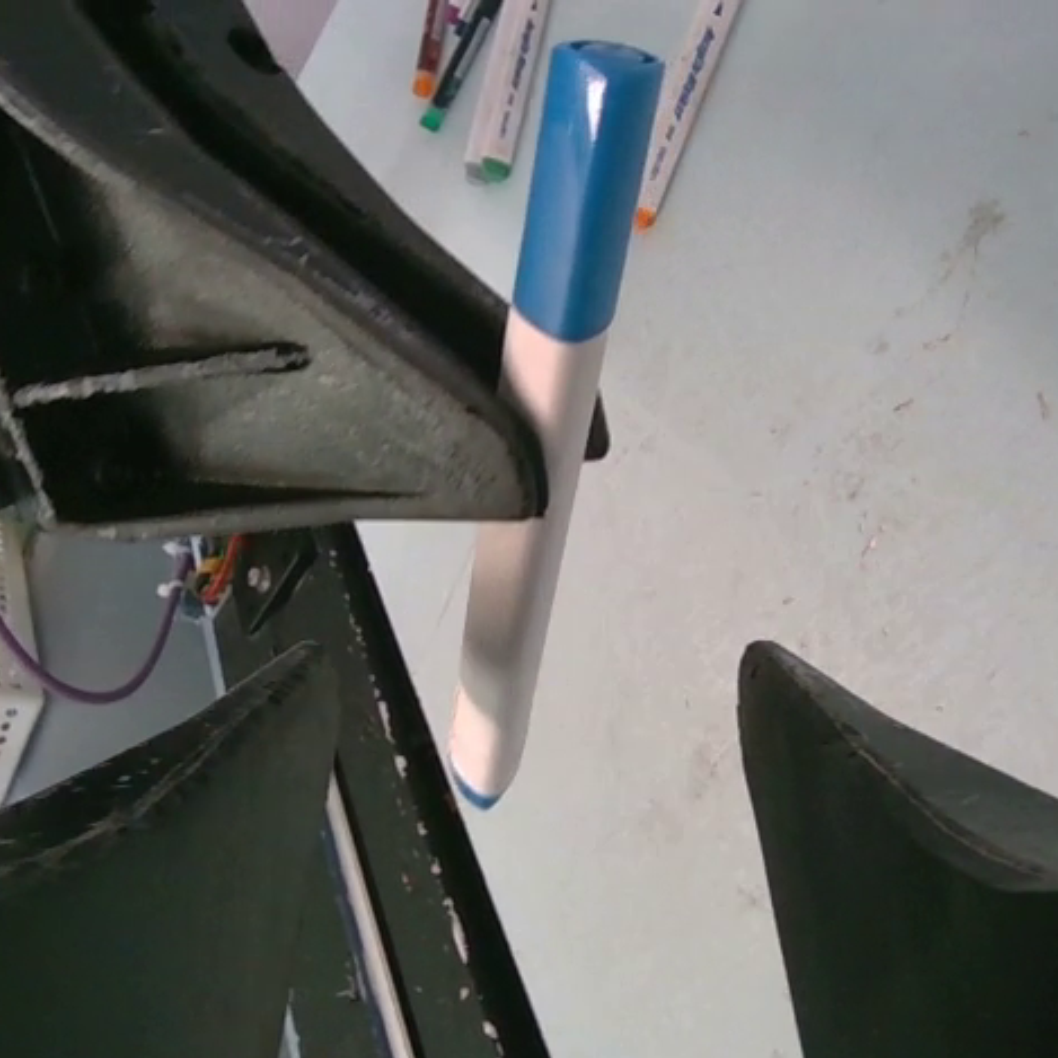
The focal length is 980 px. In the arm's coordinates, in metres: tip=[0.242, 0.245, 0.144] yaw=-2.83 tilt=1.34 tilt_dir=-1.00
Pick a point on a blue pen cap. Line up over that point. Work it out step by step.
Blue pen cap: pixel (605, 77)
Where the gripper would land: (533, 659)
Offset right in the image: about 0.059 m
Offset up in the image: about 0.042 m
Image right, in the arm's axes = (cos(yaw), sin(yaw)) = (cos(-2.83), sin(-2.83)) = (-0.952, -0.307)
Image up, in the arm's axes = (-sin(yaw), cos(yaw)) = (0.307, -0.952)
Move = offset right * image right + offset up * image up = 0.059 * (-0.952, -0.307) + 0.042 * (0.307, -0.952) = (-0.043, -0.058) m
Target = tip + move = (0.242, 0.245) + (-0.043, -0.058) = (0.199, 0.187) m
Distance to move = sqrt((-0.043)^2 + (-0.058)^2) = 0.072 m
Lined up before the move (within 0.02 m)? 0.072 >= 0.02, so no
